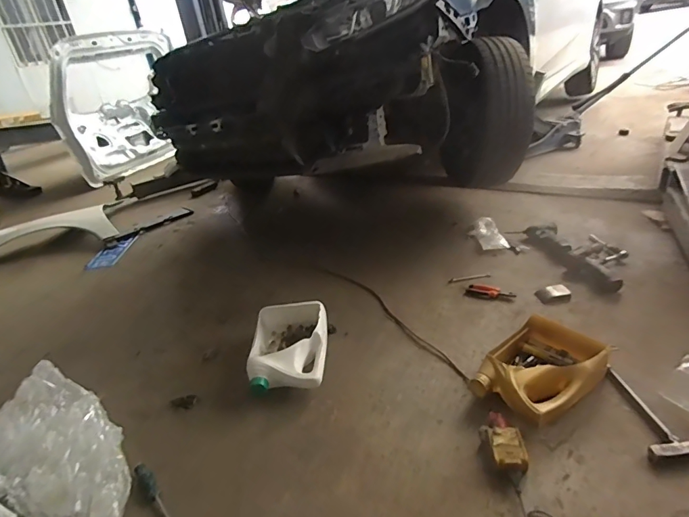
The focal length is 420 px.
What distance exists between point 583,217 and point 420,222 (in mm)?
699

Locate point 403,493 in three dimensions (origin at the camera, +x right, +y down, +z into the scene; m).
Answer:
(0.117, 0.470, 0.837)

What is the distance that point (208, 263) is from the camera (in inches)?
73.29

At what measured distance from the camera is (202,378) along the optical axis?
117.1cm

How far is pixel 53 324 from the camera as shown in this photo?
5.268 ft

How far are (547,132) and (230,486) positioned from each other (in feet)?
8.185

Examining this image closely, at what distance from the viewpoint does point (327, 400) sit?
41.34 inches

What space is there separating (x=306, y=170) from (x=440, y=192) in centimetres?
89.2

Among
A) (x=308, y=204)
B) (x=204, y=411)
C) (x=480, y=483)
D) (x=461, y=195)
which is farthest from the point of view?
(x=308, y=204)

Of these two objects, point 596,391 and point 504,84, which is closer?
point 596,391

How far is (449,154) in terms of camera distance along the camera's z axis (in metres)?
1.917

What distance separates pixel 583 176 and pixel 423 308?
142.1 cm

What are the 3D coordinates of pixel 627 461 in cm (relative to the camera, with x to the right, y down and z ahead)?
(56.3, 40.5, 83.4)

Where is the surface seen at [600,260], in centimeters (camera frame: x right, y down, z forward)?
(85.8, 0.6, 140.3)

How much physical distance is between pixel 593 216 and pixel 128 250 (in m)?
2.146

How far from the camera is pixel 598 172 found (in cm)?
227.4

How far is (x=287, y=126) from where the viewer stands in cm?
140.0

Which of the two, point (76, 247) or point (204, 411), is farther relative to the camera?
point (76, 247)

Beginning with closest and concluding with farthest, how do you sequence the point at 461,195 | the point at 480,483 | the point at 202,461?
the point at 480,483
the point at 202,461
the point at 461,195

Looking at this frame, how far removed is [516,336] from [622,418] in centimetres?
28.7

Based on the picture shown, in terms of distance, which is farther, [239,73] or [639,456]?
[239,73]

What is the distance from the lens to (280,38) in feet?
4.288

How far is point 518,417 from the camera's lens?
90.6 centimetres
